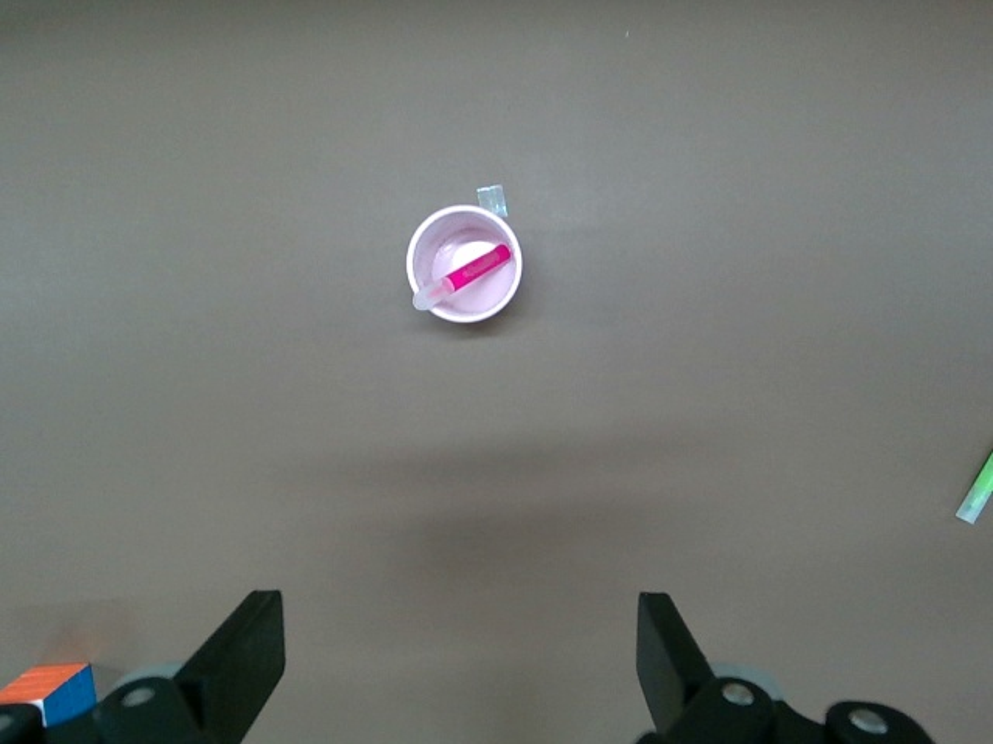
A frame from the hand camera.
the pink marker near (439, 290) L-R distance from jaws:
38mm to the left.
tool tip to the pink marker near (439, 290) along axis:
313mm.
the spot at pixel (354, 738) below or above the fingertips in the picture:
Below.
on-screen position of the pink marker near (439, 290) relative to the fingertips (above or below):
Above.
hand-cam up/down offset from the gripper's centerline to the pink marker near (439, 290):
104mm up.
